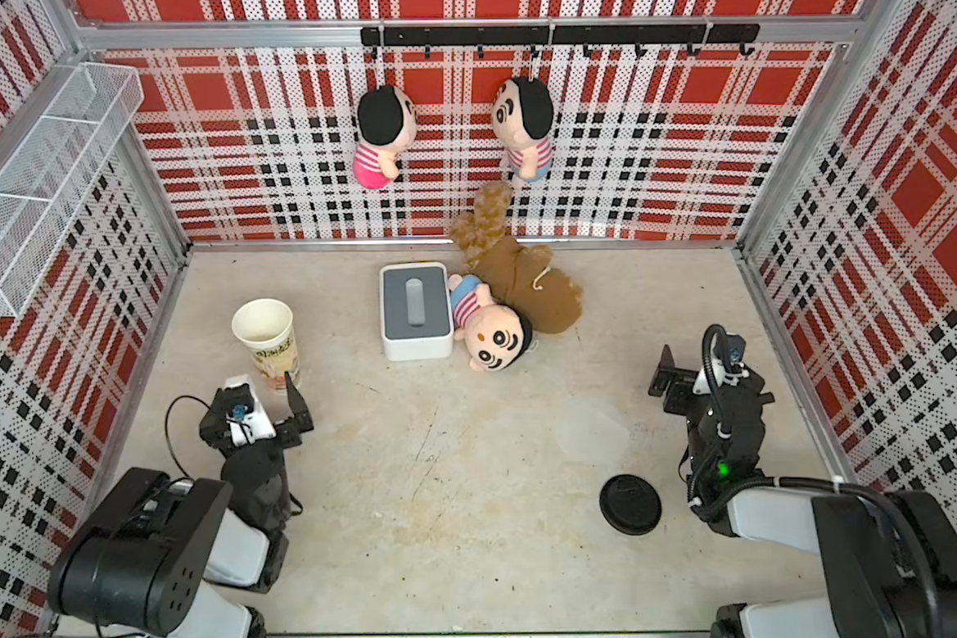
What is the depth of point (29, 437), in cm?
82.7
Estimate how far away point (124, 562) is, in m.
0.454
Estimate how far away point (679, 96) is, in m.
1.036
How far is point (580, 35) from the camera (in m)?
0.911
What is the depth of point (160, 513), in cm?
53.5
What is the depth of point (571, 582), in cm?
83.0
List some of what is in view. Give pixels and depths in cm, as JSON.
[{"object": "blue striped hanging plush doll", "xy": [522, 111], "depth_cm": 93.5}, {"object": "pink hanging plush doll", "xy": [385, 119], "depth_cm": 95.9}, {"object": "brown plush teddy bear", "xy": [516, 273], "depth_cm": 103.5}]
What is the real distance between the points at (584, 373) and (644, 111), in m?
0.475
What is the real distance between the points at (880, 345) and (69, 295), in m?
1.246
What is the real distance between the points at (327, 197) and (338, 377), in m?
0.384
